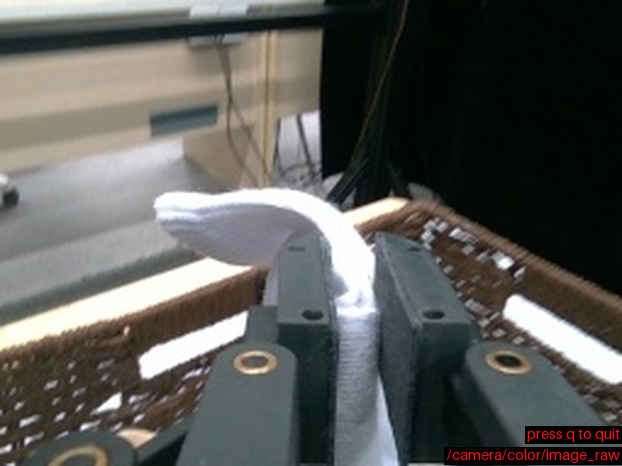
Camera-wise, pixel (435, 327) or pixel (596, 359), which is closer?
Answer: pixel (435, 327)
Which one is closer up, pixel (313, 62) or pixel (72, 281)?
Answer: pixel (72, 281)
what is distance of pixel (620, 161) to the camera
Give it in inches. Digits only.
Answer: 45.7
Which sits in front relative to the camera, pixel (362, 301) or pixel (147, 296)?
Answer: pixel (362, 301)
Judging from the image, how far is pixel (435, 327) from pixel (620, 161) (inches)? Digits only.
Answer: 50.2
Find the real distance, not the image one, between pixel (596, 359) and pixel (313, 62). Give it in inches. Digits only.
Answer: 60.3
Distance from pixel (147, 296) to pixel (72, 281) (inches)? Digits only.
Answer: 43.1
